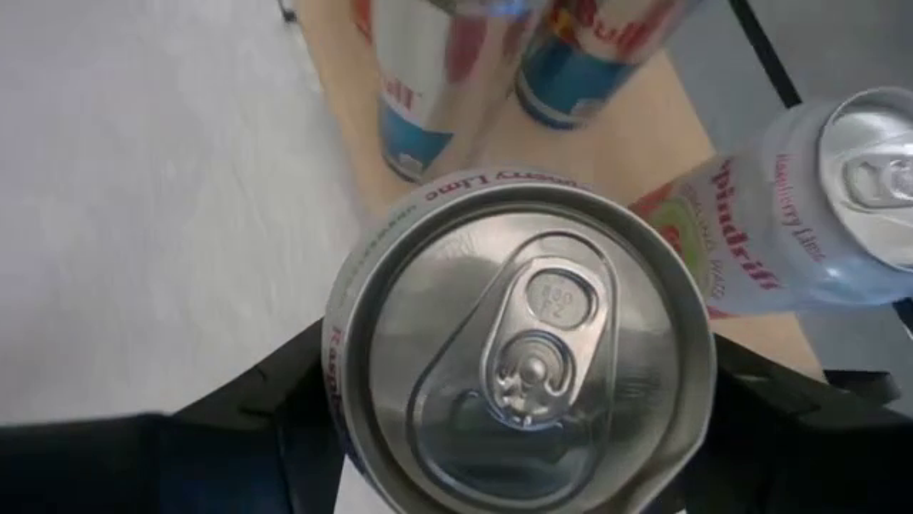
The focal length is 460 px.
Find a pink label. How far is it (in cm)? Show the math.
Pixel: (793, 216)
Endpoints: (775, 163), (810, 257)
Apparent span = sqrt((810 - 775)^2 + (257 - 163)^2) = 100 px
Physical span ≈ 3.1 cm
Depth = focal length * physical span / apparent span = 460 * 3.1 / 100 = 14.3 cm
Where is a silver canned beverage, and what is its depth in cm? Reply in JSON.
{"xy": [525, 357], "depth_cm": 7.0}
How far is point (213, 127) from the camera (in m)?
0.38
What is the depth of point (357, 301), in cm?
7.2
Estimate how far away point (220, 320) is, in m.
0.35
